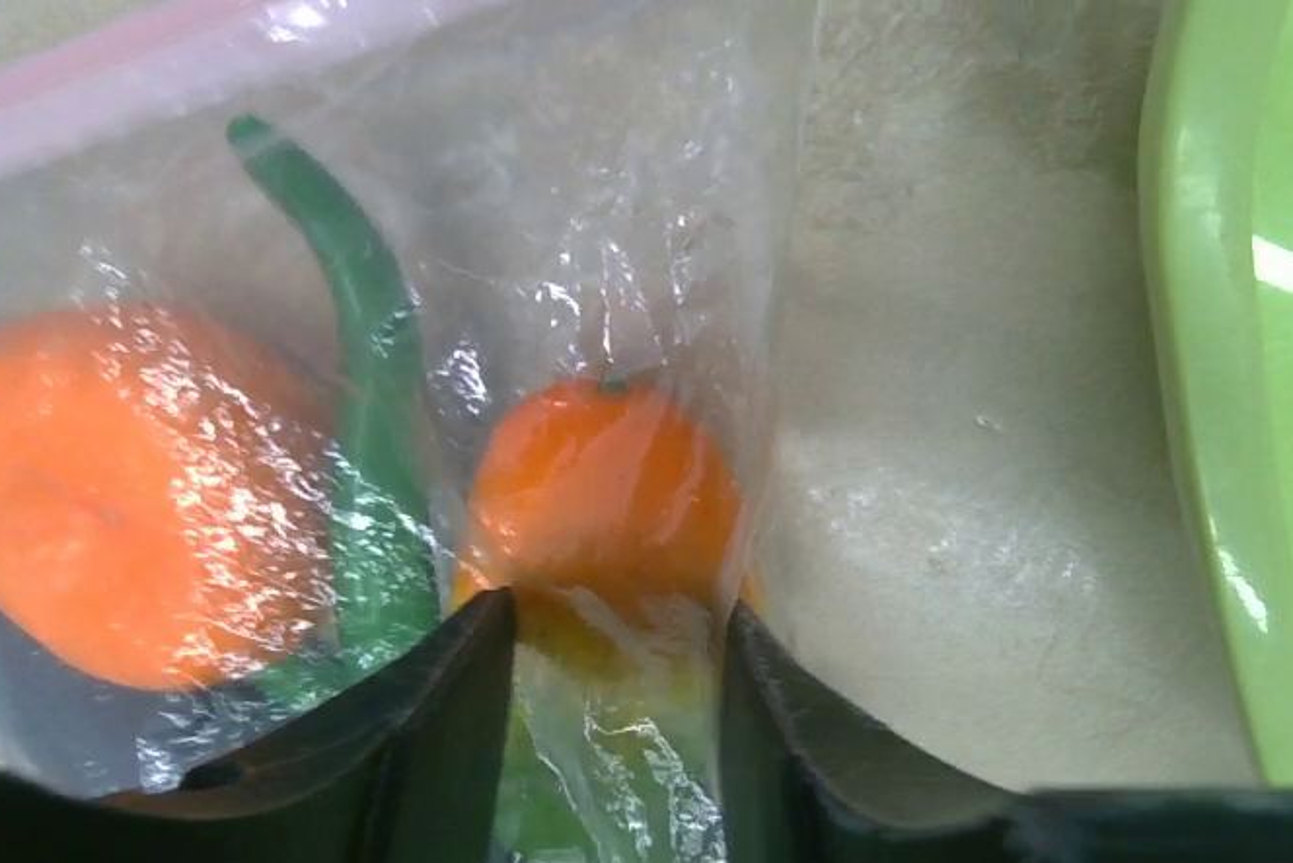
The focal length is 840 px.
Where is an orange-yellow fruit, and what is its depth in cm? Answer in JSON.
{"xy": [119, 449], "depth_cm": 15.2}
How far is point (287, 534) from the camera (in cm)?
15.8
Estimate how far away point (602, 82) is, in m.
0.162
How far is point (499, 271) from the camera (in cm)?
17.9
